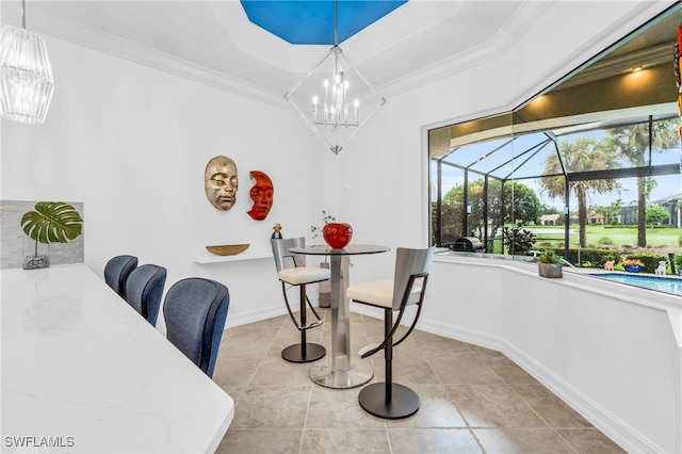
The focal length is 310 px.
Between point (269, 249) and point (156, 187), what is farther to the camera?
point (269, 249)

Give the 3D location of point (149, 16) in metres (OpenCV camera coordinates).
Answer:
(-1.54, -1.70, 2.53)

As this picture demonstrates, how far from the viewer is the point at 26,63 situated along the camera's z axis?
5.37 ft

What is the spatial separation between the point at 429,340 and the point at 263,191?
250 centimetres

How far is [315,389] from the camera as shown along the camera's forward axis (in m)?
2.26

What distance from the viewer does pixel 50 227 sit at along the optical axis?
2.27m

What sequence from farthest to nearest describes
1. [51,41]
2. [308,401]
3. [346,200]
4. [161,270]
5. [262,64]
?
[346,200] → [262,64] → [51,41] → [308,401] → [161,270]

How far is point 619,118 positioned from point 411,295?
1682mm

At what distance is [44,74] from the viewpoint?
171 cm

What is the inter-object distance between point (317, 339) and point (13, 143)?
2968 millimetres

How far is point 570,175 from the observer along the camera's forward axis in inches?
91.6

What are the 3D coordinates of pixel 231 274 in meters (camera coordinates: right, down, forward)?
(-1.26, 0.55, 3.62)

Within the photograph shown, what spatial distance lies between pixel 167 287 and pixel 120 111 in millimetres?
1700

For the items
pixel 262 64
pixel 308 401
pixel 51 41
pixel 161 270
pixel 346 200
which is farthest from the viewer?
pixel 346 200

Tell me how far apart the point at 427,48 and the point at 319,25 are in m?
1.06

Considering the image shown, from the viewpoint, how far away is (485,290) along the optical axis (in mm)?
3057

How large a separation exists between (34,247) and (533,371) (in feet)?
13.0

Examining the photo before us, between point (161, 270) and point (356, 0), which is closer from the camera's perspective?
point (161, 270)

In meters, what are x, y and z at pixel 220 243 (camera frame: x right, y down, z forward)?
(-1.36, 0.19, 3.51)

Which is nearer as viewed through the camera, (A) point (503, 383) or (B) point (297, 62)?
(A) point (503, 383)

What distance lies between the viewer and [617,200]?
1.93 metres

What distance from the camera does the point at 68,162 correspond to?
102 inches

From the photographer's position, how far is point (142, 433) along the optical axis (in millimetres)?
453
